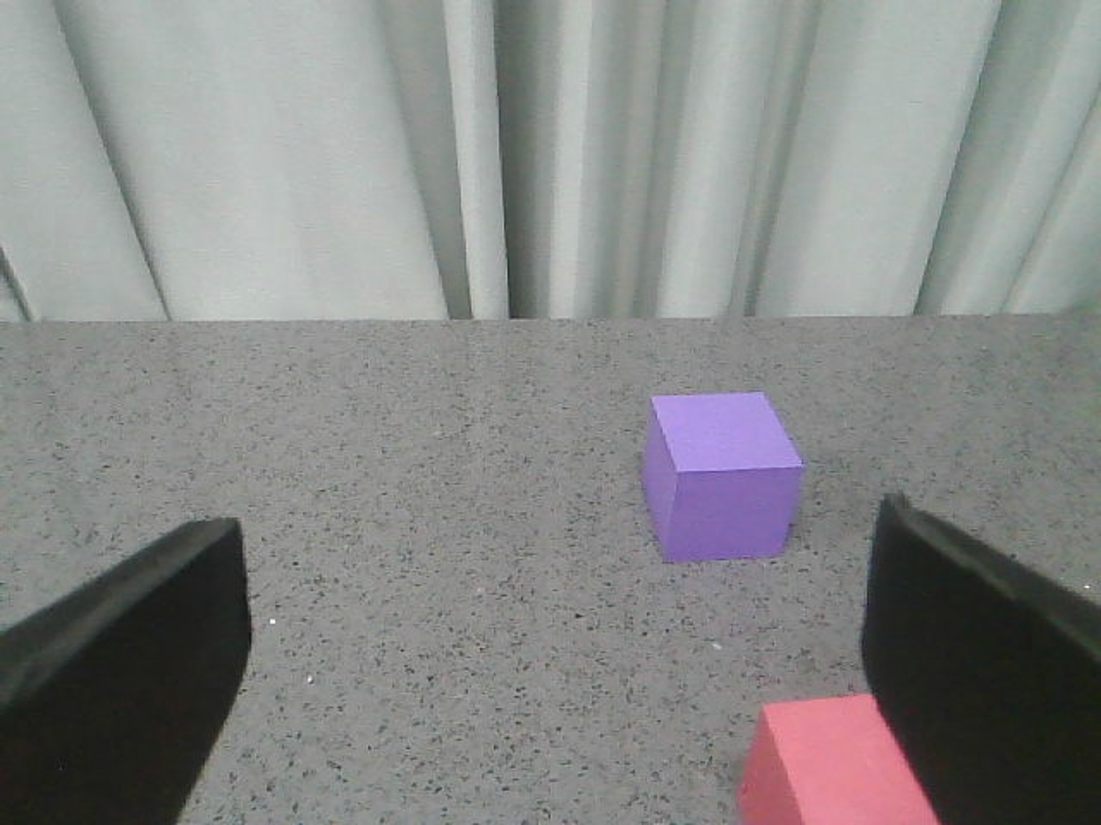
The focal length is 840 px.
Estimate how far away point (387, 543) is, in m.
0.43
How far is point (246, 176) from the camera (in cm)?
55.2
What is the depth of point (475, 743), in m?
0.34
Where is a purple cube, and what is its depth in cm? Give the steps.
Pixel: (719, 463)
Edges: (719, 393), (725, 556)
Span in the image = sqrt((725 - 719)^2 + (556 - 393)^2) = 163 px
True span ≈ 8.2 cm
Depth = focal length * true span / span in the image = 840 * 8.2 / 163 = 42.3 cm
